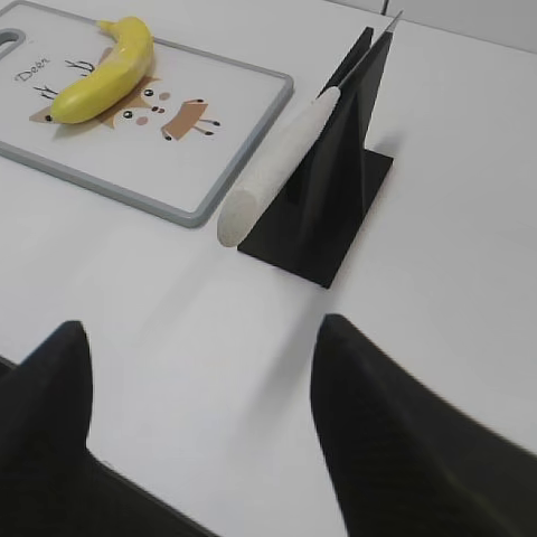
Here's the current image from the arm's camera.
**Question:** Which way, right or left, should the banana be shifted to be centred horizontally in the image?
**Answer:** Right

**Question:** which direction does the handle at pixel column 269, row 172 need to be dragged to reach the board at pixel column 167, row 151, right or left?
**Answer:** Left

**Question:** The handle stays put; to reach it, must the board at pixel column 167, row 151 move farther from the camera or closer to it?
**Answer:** Closer

